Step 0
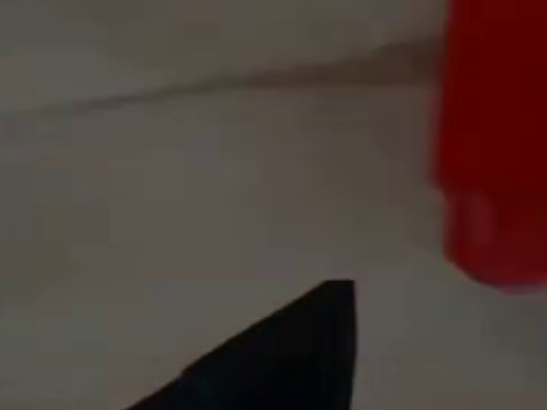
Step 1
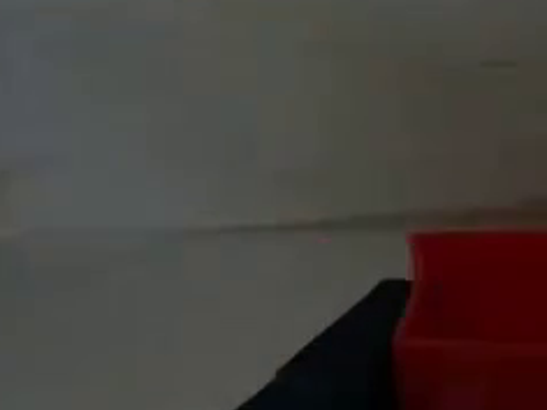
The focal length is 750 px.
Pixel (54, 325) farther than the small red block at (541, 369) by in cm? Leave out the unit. 11.0
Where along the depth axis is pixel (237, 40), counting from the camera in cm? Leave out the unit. 14.2
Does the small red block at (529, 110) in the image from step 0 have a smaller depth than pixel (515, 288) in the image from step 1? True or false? False.
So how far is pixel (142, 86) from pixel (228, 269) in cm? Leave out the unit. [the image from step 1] 4.0
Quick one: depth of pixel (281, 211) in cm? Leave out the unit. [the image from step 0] 17.0
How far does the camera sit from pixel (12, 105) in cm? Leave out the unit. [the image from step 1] 16.7
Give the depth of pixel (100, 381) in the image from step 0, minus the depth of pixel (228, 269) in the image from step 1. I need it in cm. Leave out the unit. 3.9
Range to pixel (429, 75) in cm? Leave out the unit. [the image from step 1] 12.9
